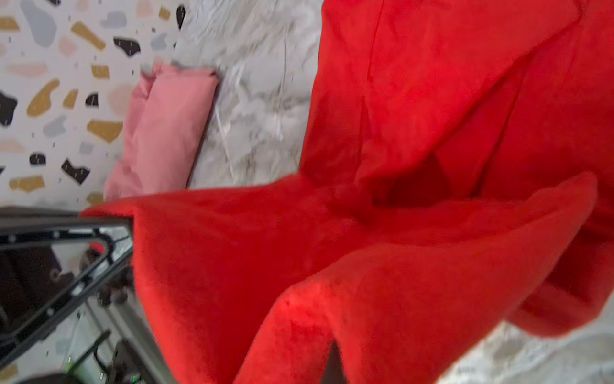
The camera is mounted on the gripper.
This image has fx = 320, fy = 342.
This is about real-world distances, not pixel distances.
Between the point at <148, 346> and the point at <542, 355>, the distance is nineteen inches.
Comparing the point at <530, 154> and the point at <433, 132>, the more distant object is the point at <433, 132>.
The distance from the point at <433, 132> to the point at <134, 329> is twenty inches.
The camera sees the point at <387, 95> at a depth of ten inches.
